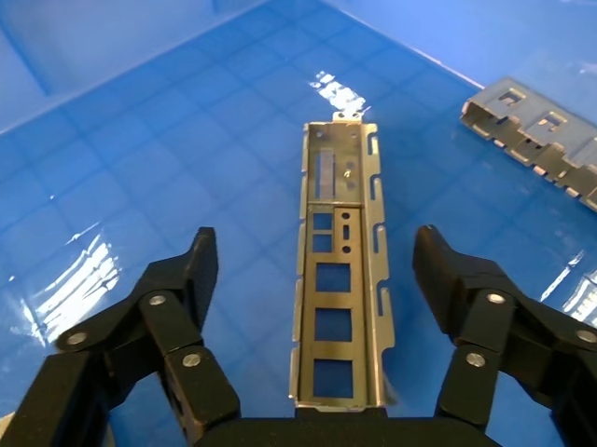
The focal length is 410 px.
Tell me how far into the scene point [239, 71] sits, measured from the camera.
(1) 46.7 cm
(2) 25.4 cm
(2)
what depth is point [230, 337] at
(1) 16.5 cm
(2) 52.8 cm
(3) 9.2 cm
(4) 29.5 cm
(1)
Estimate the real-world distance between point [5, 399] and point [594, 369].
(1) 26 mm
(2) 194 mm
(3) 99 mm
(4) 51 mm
(2)
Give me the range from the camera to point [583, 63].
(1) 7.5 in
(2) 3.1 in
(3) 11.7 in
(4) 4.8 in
(1)
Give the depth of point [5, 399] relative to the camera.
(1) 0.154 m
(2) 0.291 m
(1)
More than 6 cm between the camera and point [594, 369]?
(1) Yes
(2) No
(1)
